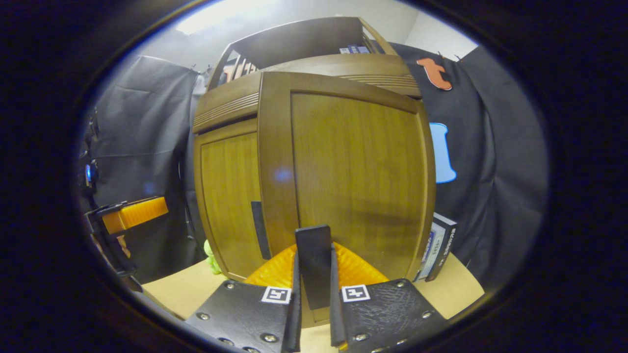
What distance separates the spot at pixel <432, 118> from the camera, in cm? About 50.3 cm.
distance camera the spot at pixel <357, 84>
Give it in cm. About 15.7 cm.
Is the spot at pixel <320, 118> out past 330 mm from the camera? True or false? False.
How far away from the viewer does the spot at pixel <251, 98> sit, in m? About 0.255 m.
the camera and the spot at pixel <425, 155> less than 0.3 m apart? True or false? True.
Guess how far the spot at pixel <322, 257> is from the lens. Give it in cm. About 13.1 cm.
